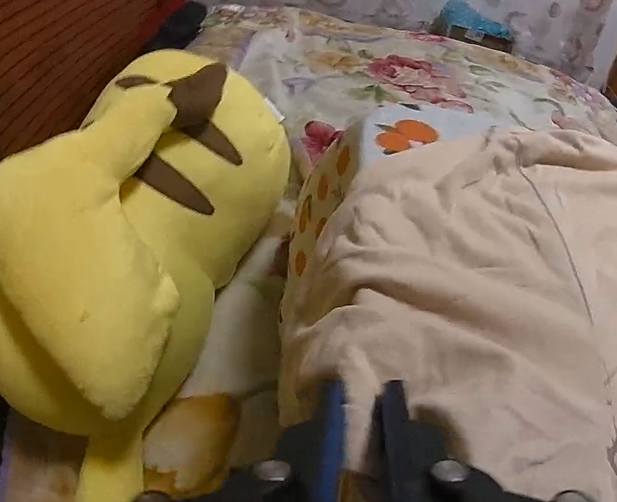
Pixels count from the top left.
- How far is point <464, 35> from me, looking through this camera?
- 153.9 centimetres.
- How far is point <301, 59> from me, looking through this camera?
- 93.3 centimetres.
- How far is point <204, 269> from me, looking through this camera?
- 36.8 centimetres.
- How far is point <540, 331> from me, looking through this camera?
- 14.4 centimetres.
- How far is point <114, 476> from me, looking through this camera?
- 27.2 centimetres.
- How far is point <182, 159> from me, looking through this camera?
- 33.7 centimetres.
